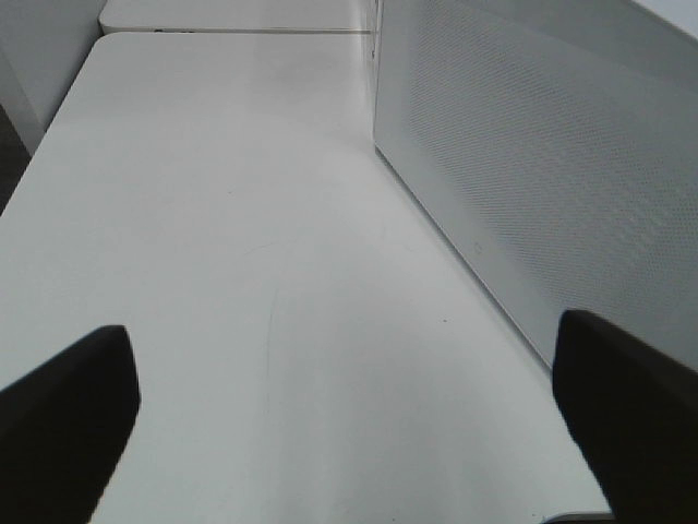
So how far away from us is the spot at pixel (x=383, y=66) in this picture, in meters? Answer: Roughly 0.46 m
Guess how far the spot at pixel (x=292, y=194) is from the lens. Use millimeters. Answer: Roughly 506 mm
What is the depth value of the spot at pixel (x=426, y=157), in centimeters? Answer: Roughly 45 cm
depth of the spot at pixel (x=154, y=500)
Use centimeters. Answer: Roughly 34 cm
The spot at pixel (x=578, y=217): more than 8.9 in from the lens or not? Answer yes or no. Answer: Yes
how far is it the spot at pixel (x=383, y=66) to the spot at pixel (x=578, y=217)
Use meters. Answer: Roughly 0.23 m
